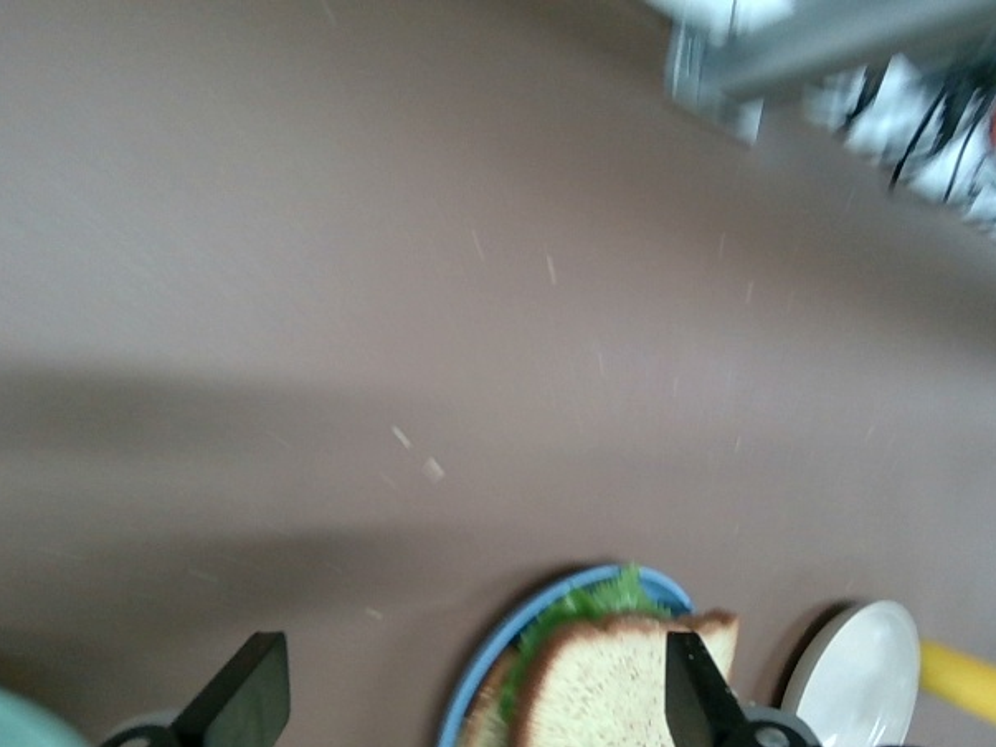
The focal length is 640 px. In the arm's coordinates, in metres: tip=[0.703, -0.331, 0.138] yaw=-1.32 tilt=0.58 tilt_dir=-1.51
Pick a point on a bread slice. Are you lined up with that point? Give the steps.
Bread slice: at (588, 731)
Spot straight below the gripper: (324, 501)
Gap right in the picture ~ 0.105 m
Gap up in the picture ~ -0.126 m
Picture right, in the arm's axes = (cos(yaw), sin(yaw)) = (cos(-1.32), sin(-1.32)) = (0.248, -0.969)
Picture up, in the arm's axes = (-sin(yaw), cos(yaw)) = (0.969, 0.248)
Move = gap right * picture right + gap up * picture up = 0.105 * (0.248, -0.969) + (-0.126) * (0.969, 0.248) = (-0.096, -0.133) m
New position = tip + move = (0.703, -0.331) + (-0.096, -0.133) = (0.607, -0.464) m
Distance to move = sqrt((-0.096)**2 + (-0.133)**2) = 0.164 m
Lined up (within 0.02 m)? 0.164 >= 0.02, so no
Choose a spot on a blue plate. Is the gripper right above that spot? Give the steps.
Blue plate: at (658, 585)
Spot straight below the gripper: (324, 501)
Gap right in the picture ~ 0.178 m
Gap up in the picture ~ -0.082 m
Picture right, in the arm's axes = (cos(yaw), sin(yaw)) = (cos(-1.32), sin(-1.32)) = (0.248, -0.969)
Picture up, in the arm's axes = (-sin(yaw), cos(yaw)) = (0.969, 0.248)
Move = gap right * picture right + gap up * picture up = 0.178 * (0.248, -0.969) + (-0.082) * (0.969, 0.248) = (-0.035, -0.193) m
New position = tip + move = (0.703, -0.331) + (-0.035, -0.193) = (0.668, -0.524) m
Distance to move = sqrt((-0.035)**2 + (-0.193)**2) = 0.196 m
Lined up (within 0.02 m)? 0.196 >= 0.02, so no
